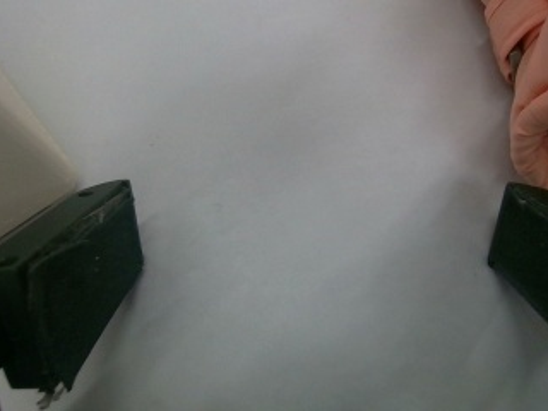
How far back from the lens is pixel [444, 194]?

9.5 cm.

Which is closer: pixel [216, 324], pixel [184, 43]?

Pixel [216, 324].

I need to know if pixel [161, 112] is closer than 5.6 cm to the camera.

No.

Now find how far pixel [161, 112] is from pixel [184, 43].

2.9 cm.

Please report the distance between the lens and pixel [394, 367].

8.9 cm.

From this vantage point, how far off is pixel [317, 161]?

10.0 cm.

